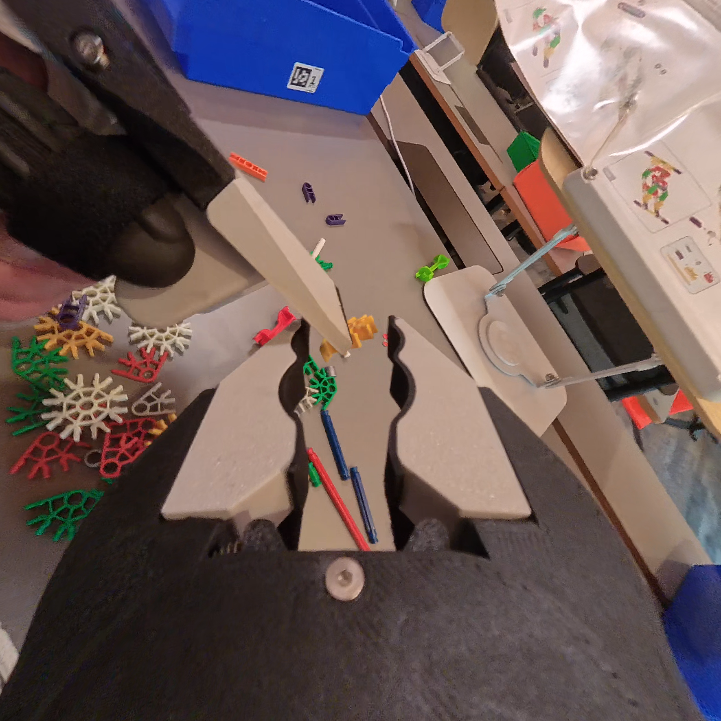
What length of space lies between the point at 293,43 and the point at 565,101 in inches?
11.07

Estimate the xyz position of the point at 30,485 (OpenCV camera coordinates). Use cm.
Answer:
(-17.0, 6.4, 16.4)

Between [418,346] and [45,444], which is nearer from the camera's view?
[418,346]

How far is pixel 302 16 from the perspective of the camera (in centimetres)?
31.7

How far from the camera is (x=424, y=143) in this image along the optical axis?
55.6cm

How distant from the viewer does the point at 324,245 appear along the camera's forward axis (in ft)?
1.116

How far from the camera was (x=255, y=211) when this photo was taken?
0.093 metres

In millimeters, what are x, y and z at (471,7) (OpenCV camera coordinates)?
(523, -1675, 1526)

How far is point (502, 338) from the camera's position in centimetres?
42.4

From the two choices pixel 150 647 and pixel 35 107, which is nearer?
pixel 150 647

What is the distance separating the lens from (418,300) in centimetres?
38.6

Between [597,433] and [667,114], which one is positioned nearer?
[667,114]

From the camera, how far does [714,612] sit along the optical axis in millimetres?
367

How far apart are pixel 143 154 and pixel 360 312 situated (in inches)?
9.84

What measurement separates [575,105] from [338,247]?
25.0cm

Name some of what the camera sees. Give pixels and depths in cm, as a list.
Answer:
- red rod (336, 498): 24.0 cm

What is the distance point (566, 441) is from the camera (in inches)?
16.92

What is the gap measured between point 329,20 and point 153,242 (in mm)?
405
